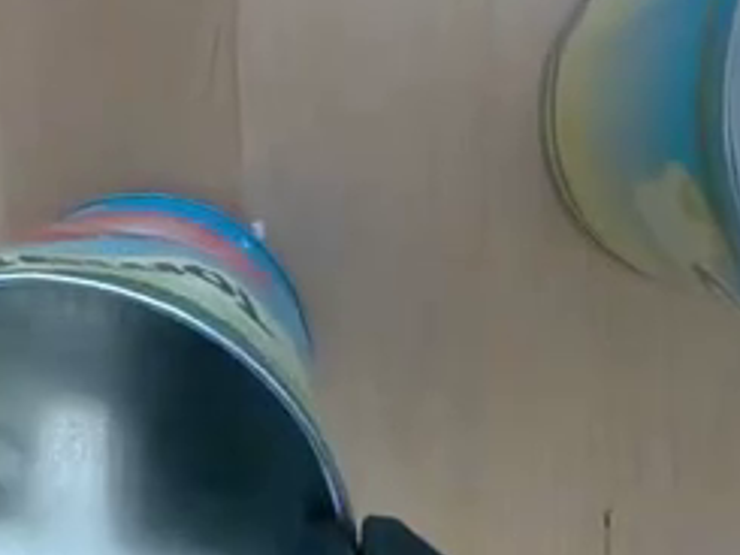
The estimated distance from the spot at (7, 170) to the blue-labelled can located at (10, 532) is 102 millimetres.
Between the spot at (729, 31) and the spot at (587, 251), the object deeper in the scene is the spot at (587, 251).
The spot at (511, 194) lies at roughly 194 millimetres from the camera.
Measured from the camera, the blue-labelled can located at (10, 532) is 110 millimetres away.
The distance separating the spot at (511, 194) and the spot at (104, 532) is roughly 111 millimetres.
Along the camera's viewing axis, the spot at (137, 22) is 189 millimetres out.
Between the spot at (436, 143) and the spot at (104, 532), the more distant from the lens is the spot at (436, 143).
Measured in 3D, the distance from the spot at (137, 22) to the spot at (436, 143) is 62 millimetres.
